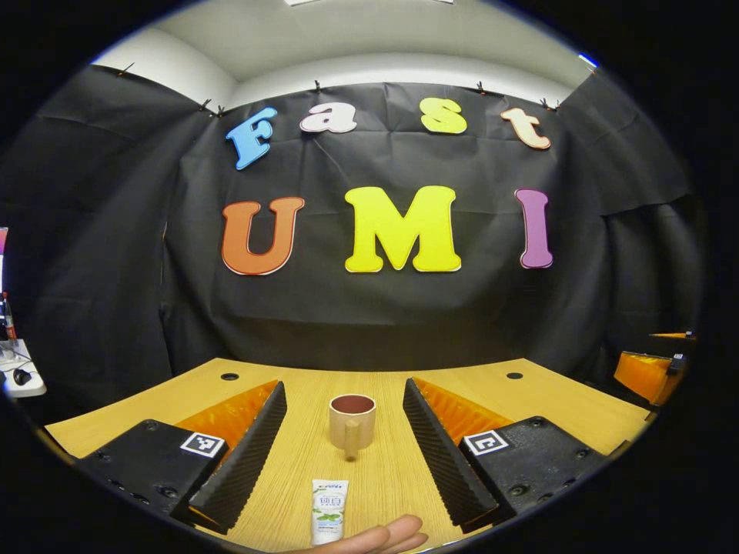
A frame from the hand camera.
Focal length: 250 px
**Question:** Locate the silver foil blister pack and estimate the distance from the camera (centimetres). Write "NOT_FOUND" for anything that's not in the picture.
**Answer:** NOT_FOUND

**Question:** Find the cup. Give the pixel, then the depth in centimetres. Write "NOT_FOUND" for anything that's not in the picture.
**Answer:** (351, 422), 28.6 cm

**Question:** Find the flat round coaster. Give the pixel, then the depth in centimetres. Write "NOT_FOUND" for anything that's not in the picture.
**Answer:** NOT_FOUND

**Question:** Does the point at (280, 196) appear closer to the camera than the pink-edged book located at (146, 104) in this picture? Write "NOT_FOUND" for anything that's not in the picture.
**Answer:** NOT_FOUND

**Question:** How far is the point at (451, 283) from me, looking through this camera?
**Answer:** 68.3 cm

**Question:** How far would I have to move to get from the point at (155, 172) to the point at (432, 392) in a straight line?
**Answer:** 109.4 cm

